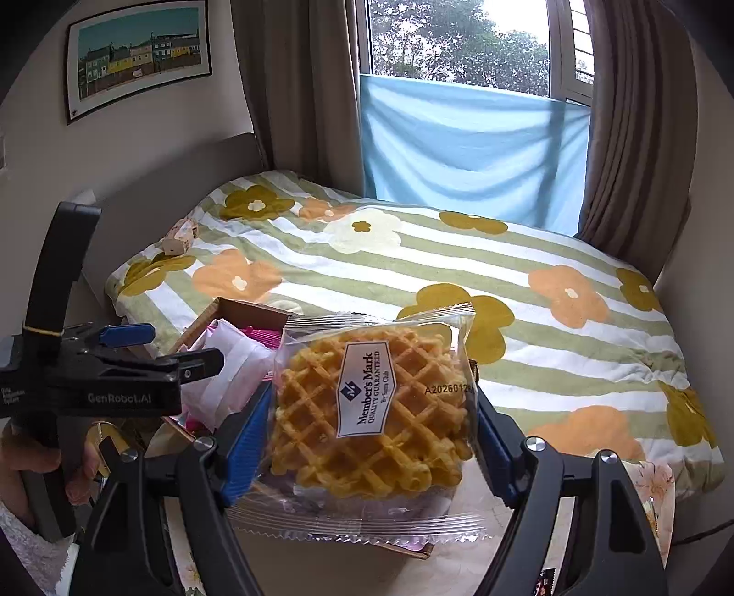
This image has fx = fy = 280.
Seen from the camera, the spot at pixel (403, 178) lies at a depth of 133 cm.
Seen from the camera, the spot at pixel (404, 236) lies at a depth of 95 cm.
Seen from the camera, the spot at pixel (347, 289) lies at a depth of 77 cm.
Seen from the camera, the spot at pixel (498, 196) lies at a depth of 120 cm.
